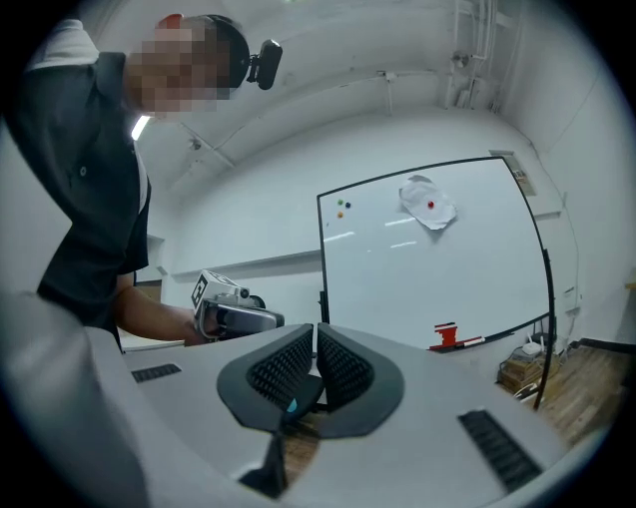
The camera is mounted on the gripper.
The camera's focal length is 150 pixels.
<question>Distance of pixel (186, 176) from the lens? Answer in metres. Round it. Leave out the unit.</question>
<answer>1.9</answer>
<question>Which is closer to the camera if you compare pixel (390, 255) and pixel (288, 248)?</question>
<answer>pixel (390, 255)</answer>
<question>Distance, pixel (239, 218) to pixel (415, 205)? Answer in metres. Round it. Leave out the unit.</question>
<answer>1.8</answer>
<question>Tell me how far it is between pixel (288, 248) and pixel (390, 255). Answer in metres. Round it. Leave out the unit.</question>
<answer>1.0</answer>
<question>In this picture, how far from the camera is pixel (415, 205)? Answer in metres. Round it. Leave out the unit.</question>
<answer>0.6</answer>
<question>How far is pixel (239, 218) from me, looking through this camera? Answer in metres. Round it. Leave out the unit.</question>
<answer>1.7</answer>
